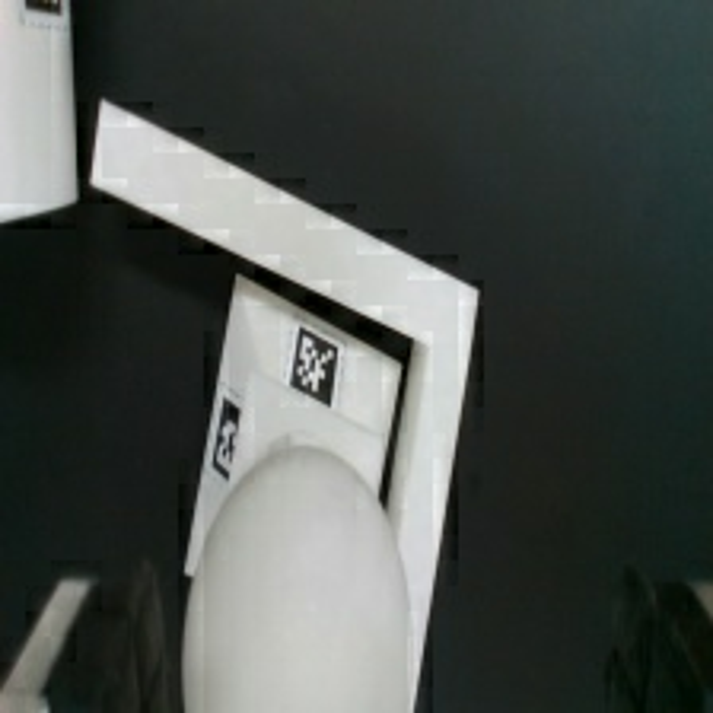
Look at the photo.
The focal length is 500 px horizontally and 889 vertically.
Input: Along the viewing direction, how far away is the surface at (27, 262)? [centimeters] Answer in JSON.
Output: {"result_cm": 23.9}
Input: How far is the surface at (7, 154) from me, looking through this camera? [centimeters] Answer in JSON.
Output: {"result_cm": 18.4}
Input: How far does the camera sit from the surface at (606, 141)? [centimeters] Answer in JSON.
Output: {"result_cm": 28.1}
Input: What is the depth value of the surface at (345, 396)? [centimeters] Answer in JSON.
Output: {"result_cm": 24.6}
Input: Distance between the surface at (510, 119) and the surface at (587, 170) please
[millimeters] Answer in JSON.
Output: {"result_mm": 47}
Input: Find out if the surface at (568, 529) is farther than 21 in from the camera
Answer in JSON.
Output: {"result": false}
